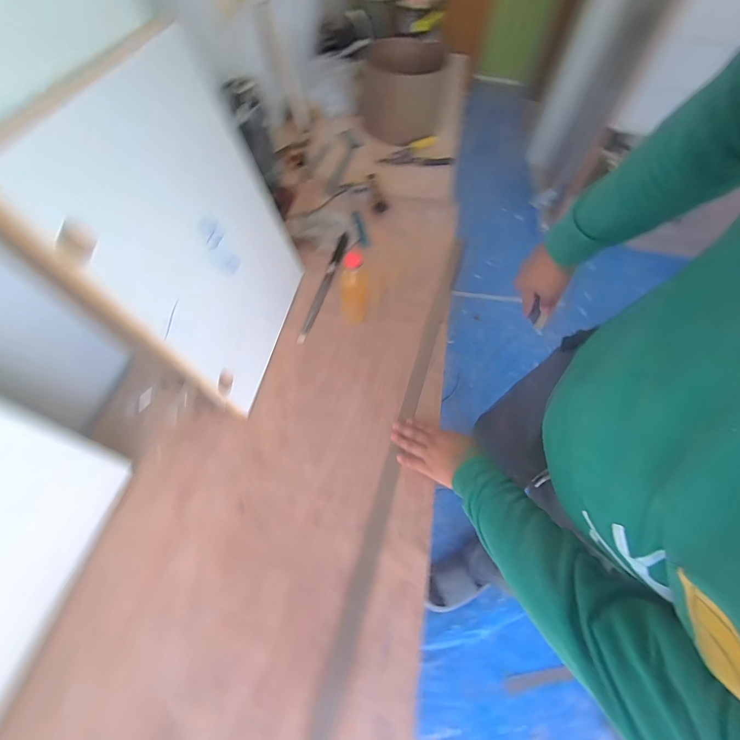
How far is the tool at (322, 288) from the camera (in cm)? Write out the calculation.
Edges: (347, 232), (301, 343)
True size across the view ≈ 28.1 cm
Apparent size = √((347 - 301)² + (343 - 232)²) = 120 px
Focal length ≈ 360 px
Depth = focal length · true size / apparent size = 360 · 28.1 / 120 = 84.3 cm
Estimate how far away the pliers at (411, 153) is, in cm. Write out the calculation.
Edges: (378, 160), (453, 157)
True size across the view ≈ 23.8 cm
Apparent size = √((453 - 378)² + (160 - 157)²) = 75 px
Depth = focal length · true size / apparent size = 360 · 23.8 / 75 = 114.2 cm
